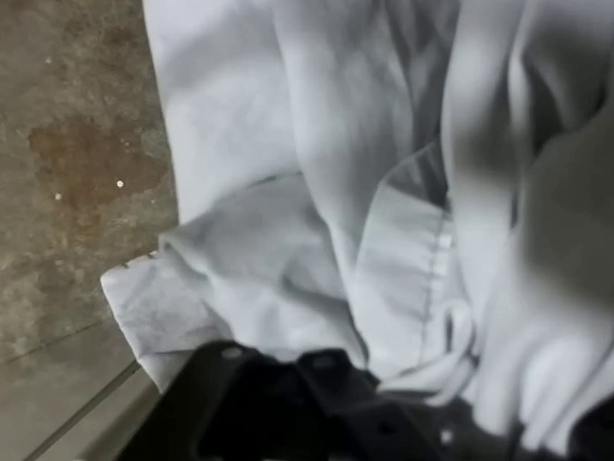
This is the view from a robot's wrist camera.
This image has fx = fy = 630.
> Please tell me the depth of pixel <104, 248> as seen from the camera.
46.7 in.
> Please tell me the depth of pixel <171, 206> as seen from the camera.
45.5 in.
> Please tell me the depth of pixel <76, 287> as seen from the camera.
47.5 in.
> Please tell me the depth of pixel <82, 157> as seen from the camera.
45.8 in.
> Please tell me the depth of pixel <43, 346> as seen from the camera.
48.7 in.
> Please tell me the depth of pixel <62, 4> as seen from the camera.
44.3 in.
